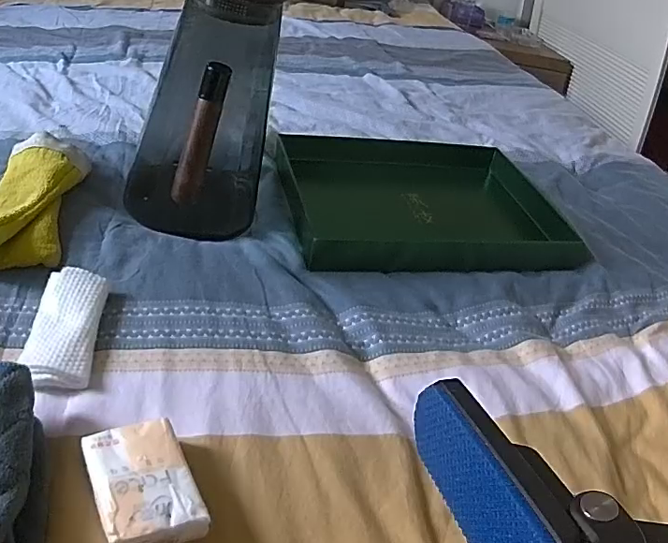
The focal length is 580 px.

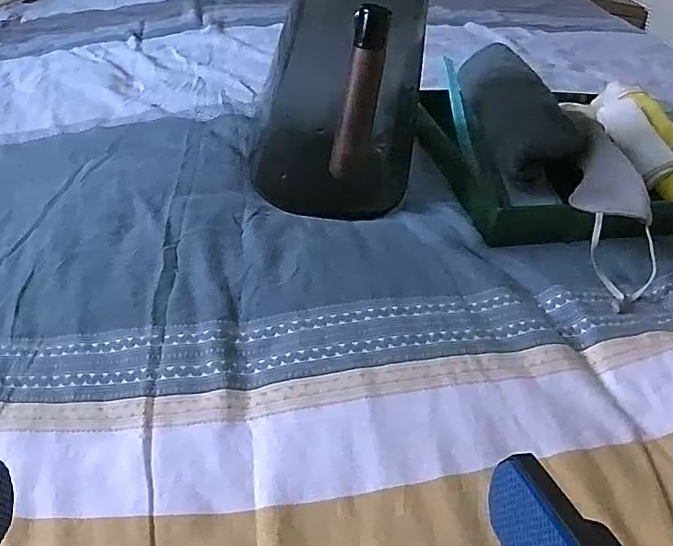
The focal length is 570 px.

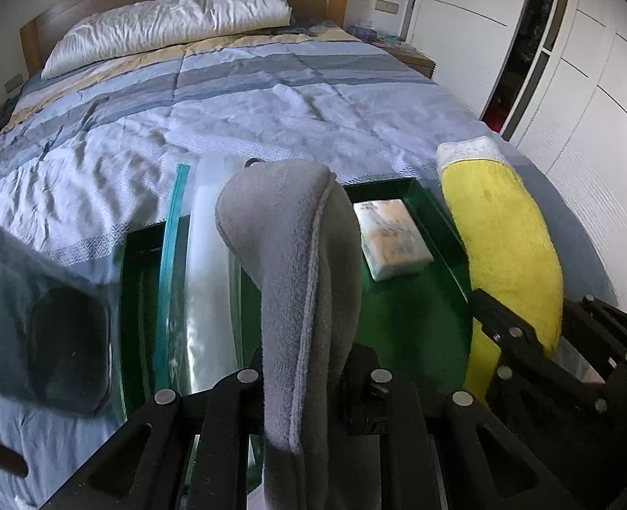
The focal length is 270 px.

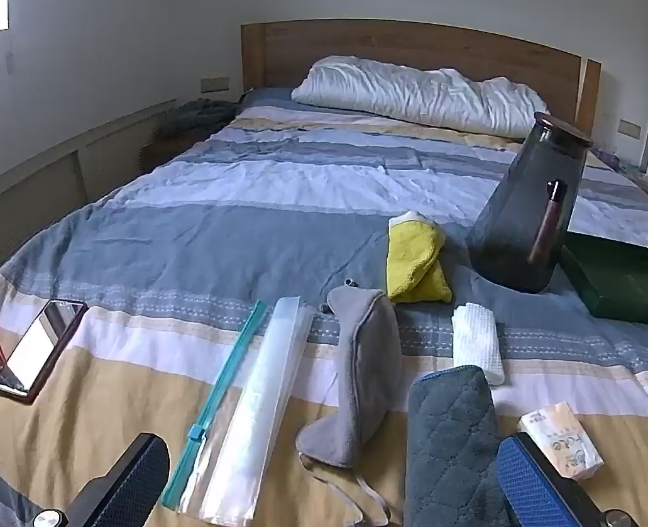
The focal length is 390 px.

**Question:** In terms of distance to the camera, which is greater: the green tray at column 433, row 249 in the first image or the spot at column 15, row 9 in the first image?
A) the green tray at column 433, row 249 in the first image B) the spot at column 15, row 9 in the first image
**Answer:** B) the spot at column 15, row 9 in the first image

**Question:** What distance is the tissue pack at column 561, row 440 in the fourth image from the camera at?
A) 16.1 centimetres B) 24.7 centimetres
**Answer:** B) 24.7 centimetres

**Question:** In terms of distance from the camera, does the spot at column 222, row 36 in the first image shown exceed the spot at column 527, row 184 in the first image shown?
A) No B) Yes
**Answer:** A) No

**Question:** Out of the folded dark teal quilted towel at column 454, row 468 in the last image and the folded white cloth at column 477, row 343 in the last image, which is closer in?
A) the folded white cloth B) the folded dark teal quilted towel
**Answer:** B) the folded dark teal quilted towel

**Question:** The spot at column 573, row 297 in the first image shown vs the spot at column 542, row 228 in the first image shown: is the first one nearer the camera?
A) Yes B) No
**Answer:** A) Yes

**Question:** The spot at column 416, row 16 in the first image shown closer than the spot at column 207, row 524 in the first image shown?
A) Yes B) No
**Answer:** B) No

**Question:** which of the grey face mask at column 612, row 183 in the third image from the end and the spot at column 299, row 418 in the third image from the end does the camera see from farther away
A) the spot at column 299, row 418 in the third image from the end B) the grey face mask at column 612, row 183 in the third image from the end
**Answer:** B) the grey face mask at column 612, row 183 in the third image from the end

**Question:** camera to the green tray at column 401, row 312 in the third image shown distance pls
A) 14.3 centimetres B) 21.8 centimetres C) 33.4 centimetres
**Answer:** B) 21.8 centimetres

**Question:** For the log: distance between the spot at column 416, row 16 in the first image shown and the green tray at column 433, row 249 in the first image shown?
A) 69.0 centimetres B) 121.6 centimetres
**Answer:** B) 121.6 centimetres

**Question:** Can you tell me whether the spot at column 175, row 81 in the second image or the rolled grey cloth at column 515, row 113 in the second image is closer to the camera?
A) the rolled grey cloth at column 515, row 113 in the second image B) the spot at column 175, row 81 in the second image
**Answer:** A) the rolled grey cloth at column 515, row 113 in the second image

